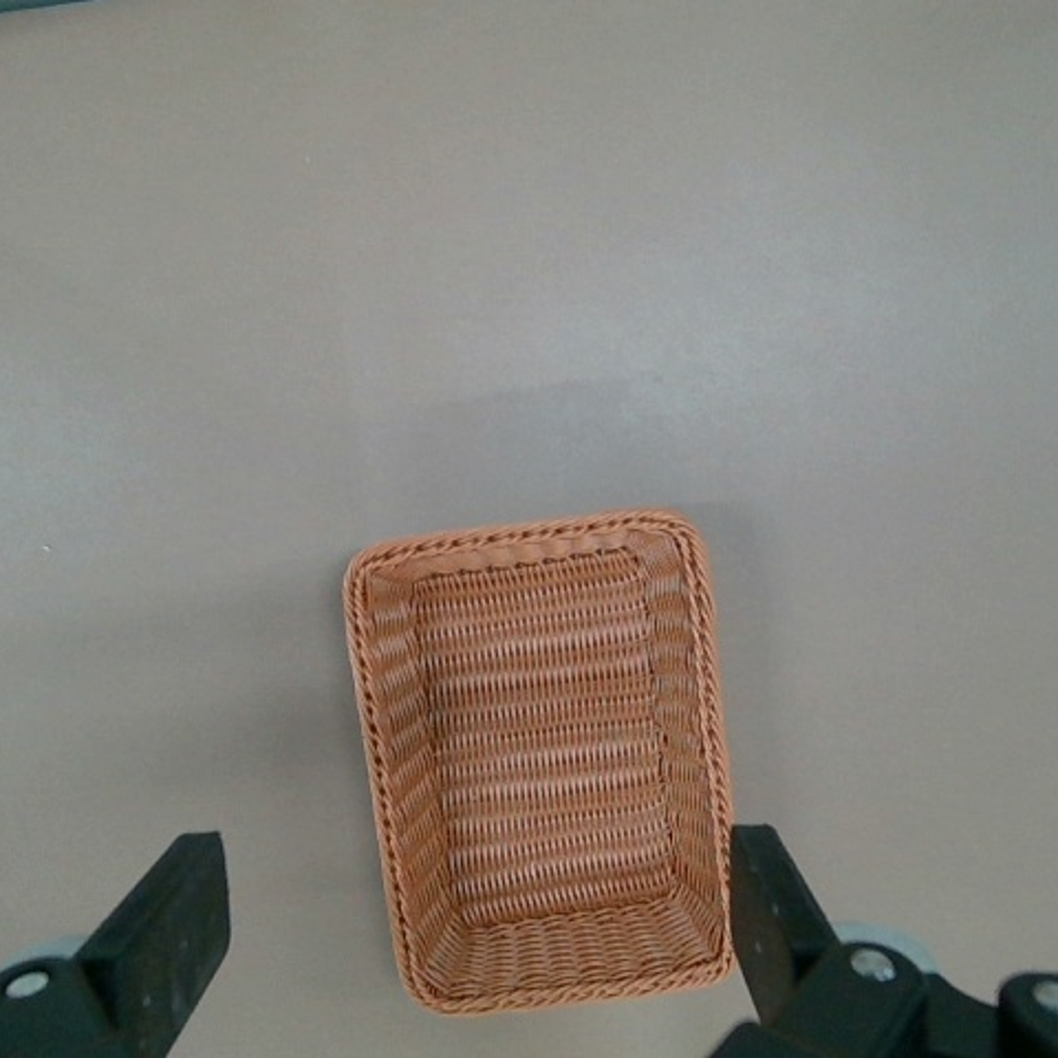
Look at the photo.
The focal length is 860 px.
Looking at this photo, what's the depth of the basket?
roughly 0.634 m

Can I get the width of the basket?
roughly 0.245 m

